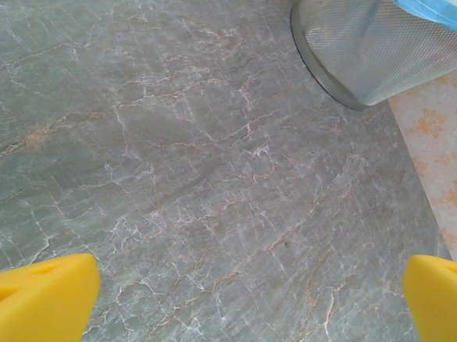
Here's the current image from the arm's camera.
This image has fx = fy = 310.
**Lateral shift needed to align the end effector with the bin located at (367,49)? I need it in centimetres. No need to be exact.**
About 15 cm right, I think.

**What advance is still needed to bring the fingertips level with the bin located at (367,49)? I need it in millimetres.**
Roughly 350 mm.

